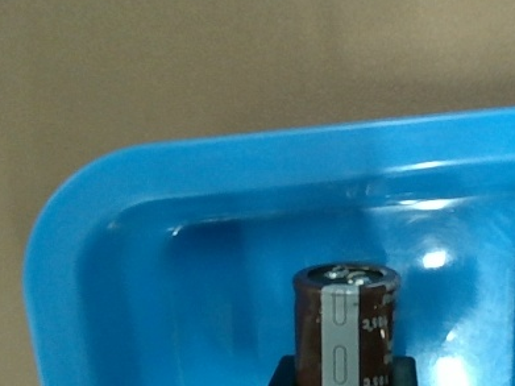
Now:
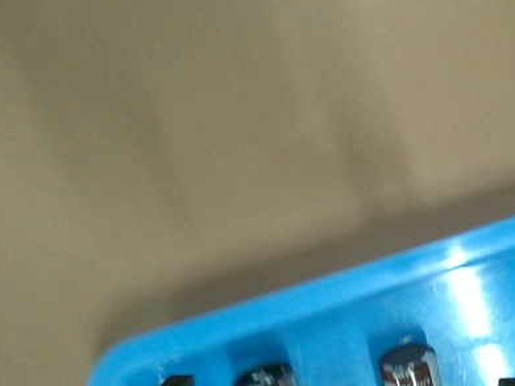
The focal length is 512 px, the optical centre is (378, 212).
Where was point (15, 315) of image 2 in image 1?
out of view
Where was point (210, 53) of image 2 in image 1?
out of view
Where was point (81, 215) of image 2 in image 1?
out of view
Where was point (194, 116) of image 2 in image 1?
out of view
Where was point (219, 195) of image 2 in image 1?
out of view
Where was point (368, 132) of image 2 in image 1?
out of view
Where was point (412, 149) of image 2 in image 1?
out of view
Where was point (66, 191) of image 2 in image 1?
out of view
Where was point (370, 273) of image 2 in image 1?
out of view
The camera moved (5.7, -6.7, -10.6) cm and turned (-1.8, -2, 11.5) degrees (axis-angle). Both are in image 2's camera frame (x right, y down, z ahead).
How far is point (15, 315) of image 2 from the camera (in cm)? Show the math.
In image 1: out of view, so can't triangulate
Depth by eye ≈ 25.8 cm
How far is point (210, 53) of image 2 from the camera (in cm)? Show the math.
In image 1: out of view, so can't triangulate
Depth by eye ≈ 24.2 cm
